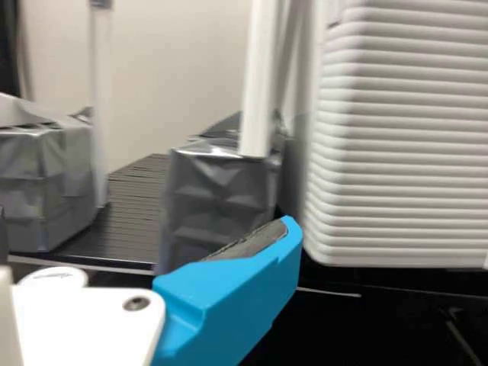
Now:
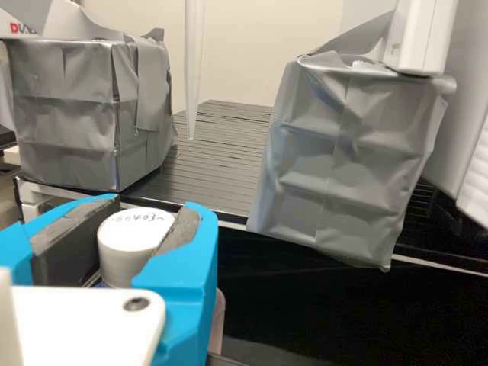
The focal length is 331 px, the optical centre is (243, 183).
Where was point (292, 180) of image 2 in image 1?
[183, 233]
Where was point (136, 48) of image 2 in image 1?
[63, 132]
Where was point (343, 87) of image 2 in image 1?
[208, 166]
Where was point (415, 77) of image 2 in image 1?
[253, 159]
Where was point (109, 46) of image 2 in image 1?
[37, 136]
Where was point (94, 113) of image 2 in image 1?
[23, 188]
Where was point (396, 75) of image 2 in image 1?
[242, 157]
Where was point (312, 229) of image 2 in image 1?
hidden
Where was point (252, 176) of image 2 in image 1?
hidden
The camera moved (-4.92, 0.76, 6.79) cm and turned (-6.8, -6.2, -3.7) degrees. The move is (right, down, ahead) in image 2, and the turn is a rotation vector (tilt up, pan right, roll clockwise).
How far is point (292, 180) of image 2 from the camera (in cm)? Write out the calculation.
Match in image 1: (183, 233)
Lens distortion: small
Without the rotation = (183, 233) rotated by (6.8, 6.2, 3.7) degrees = (218, 190)
Shift in x = 218 − 292 = -74 px
Pixels from centre = 218 − 243 = -25 px
Depth = (focal length × move right − pixels from centre × move ahead) / shift = (331 × (-4.92) − (-25) × 6.79) / (-74) = (-1628.52 − (-169.75)) / (-74) = -1458.77 / (-74) = 19.7 cm
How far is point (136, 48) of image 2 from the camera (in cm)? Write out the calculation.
Match in image 1: (63, 132)
Lens distortion: small
Without the rotation = (63, 132) rotated by (6.8, 6.2, 3.7) degrees = (108, 84)
Shift in y = 84 − 48 = 36 px
Pixels from centre = 84 − 183 = -99 px
Depth = (focal length × move down − pixels from centre × move ahead) / shift = (331 × 0.76 − (-99) × 6.79) / 36 = (251.56 − (-672.21)) / 36 = 923.77 / 36 = 25.7 cm
